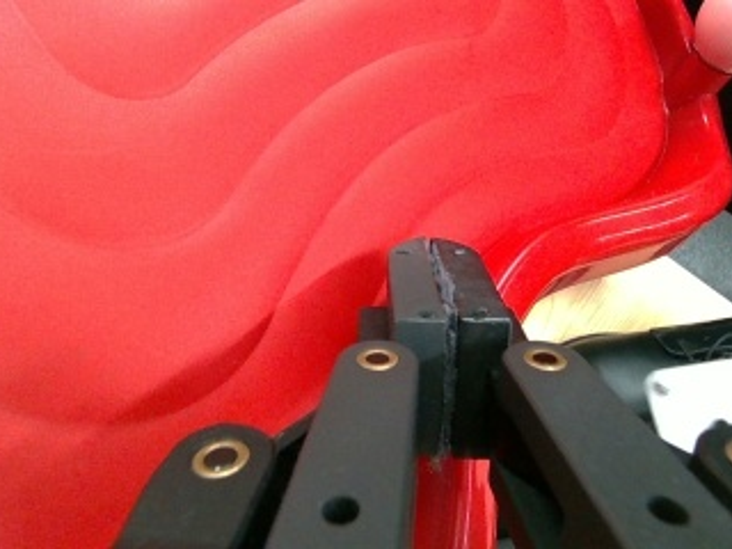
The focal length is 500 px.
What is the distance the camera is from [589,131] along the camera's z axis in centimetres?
15.9

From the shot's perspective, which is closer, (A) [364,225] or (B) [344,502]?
(B) [344,502]

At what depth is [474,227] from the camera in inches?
5.31

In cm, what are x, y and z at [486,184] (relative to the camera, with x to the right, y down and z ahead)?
(3.4, -2.6, 14.0)

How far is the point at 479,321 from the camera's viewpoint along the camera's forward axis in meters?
0.079

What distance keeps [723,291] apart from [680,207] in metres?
1.437

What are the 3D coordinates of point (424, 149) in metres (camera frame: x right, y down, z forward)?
(0.016, -0.034, 0.135)

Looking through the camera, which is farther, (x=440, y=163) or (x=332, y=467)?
(x=440, y=163)

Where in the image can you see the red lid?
[179,207]

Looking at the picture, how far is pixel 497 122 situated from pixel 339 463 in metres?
0.121

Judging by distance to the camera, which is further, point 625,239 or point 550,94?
point 550,94

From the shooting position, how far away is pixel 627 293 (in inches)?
20.41

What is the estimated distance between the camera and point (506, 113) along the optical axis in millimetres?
148

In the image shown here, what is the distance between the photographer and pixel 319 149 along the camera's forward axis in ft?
0.407

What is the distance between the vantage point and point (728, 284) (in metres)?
1.297

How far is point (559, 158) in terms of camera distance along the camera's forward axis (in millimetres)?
151

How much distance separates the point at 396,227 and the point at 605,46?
0.348ft

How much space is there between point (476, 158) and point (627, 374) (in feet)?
1.127
